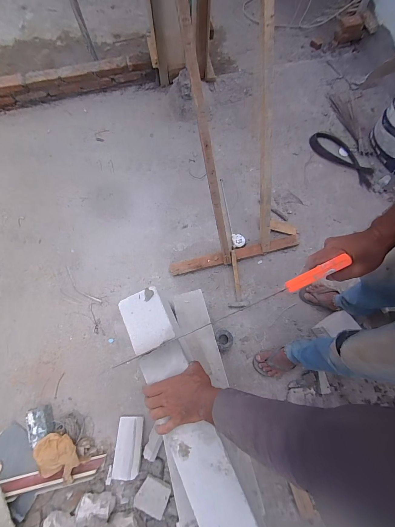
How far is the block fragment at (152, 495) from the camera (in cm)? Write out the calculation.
Edges: (162, 480), (144, 513)
Actual span: about 13.7 cm
Apparent span = sqrt((162 - 144)^2 + (513 - 480)^2) = 38 px
Focal length: about 240 px
Depth = focal length * actual span / apparent span = 240 * 13.7 / 38 = 86.5 cm
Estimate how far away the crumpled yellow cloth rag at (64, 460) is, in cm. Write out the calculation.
Edges: (39, 440), (72, 482)
Actual span: about 20.2 cm
Apparent span = sqrt((72 - 39)^2 + (482 - 440)^2) = 53 px
Depth = focal length * actual span / apparent span = 240 * 20.2 / 53 = 91.5 cm
